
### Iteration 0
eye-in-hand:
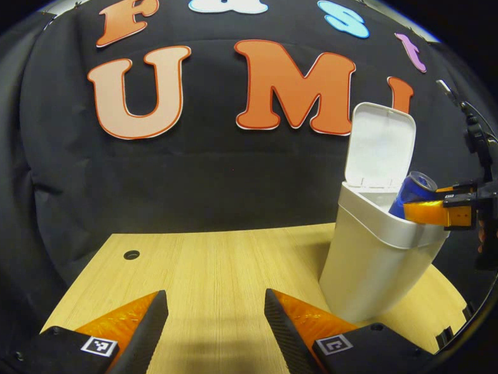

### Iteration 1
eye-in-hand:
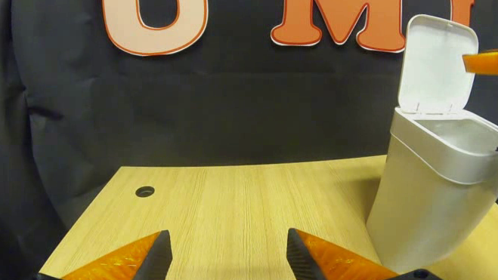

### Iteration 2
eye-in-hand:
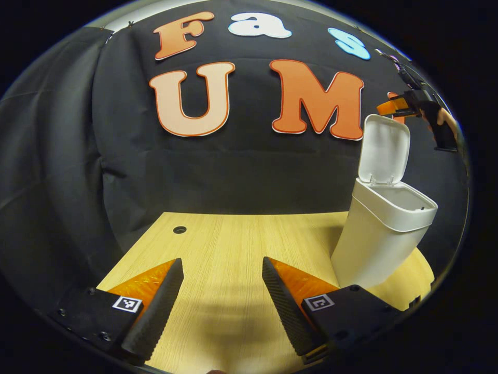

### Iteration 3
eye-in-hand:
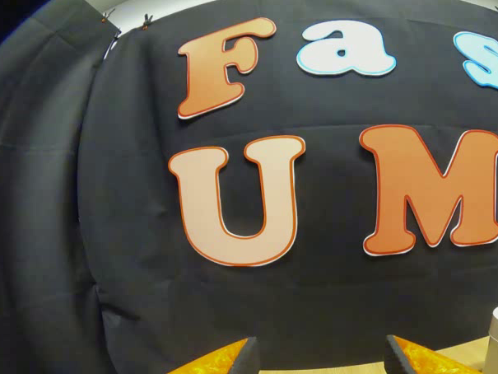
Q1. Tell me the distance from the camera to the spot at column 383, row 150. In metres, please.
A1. The spot at column 383, row 150 sits about 0.48 m away.

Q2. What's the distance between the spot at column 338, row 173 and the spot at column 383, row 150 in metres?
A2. Roughly 0.11 m in a straight line.

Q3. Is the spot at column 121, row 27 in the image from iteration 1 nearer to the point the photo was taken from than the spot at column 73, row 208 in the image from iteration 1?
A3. yep

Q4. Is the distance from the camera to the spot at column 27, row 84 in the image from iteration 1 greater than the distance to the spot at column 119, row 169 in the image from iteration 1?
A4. nope

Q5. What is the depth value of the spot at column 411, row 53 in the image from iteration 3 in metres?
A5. Depth: 0.48 m.

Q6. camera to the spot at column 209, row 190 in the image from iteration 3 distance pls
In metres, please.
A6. It's about 0.55 m away.

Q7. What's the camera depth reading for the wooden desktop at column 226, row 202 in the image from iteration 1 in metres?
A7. Depth: 0.57 m.

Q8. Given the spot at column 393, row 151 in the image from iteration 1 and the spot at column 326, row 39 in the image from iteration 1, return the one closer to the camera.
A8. That would be the spot at column 393, row 151 in the image from iteration 1.

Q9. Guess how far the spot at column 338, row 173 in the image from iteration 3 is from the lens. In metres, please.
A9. I'd estimate 0.50 m.

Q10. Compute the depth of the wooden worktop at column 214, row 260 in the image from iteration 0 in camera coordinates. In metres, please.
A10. Around 0.54 m.

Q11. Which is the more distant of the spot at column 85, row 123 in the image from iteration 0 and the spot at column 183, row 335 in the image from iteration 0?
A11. That would be the spot at column 85, row 123 in the image from iteration 0.

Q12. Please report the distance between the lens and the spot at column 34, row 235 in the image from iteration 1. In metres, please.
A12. I'd estimate 0.41 m.

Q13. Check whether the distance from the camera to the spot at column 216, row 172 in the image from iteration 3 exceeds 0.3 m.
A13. yep

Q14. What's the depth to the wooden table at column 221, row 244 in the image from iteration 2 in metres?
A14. It's about 0.53 m away.

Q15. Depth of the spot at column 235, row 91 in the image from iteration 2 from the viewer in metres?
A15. Roughly 0.44 m from the viewpoint.

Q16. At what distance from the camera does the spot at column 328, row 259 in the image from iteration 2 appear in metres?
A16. That's 0.47 m.

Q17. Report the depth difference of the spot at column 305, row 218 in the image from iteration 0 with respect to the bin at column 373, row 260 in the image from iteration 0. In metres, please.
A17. 0.43 m more distance.

